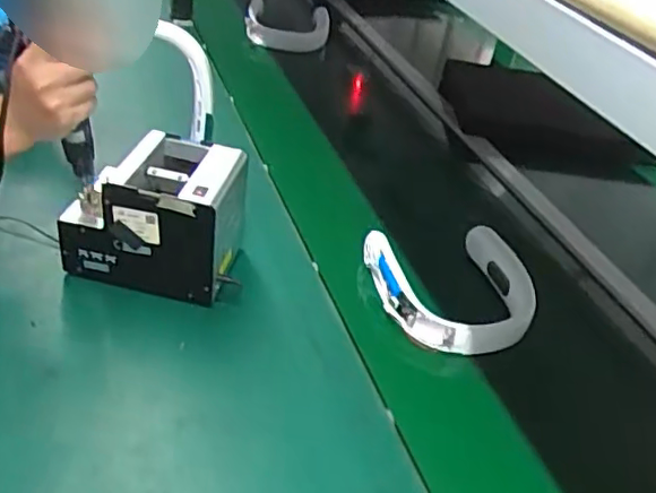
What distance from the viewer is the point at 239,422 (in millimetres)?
666

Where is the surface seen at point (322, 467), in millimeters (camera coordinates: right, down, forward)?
(-5, 212, 640)

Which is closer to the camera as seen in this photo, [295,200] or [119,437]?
[119,437]

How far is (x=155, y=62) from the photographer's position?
93.1cm

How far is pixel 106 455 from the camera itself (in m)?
0.610

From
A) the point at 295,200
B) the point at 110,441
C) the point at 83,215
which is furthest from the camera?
the point at 295,200

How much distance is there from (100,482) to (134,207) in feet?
0.915

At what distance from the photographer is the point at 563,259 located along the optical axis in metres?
1.147

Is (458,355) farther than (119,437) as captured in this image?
Yes

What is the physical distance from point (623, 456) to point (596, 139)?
2.026ft

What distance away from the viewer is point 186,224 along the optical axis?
712 millimetres

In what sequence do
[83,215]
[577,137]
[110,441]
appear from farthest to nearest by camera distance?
[577,137] > [83,215] > [110,441]

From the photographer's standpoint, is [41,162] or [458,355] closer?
[458,355]

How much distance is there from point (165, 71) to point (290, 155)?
0.896ft

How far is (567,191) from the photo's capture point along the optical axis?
55.59 inches

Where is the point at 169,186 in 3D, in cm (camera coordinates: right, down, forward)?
(-18.0, -6.9, 75.6)

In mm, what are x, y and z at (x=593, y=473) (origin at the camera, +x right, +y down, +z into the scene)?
(529, 452, 1331)

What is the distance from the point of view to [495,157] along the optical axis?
1.304m

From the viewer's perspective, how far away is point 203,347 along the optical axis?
2.396 feet

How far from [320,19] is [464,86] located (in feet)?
1.227

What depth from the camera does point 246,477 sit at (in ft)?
2.032

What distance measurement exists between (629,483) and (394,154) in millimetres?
936

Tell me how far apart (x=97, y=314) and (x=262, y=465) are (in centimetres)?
25.3
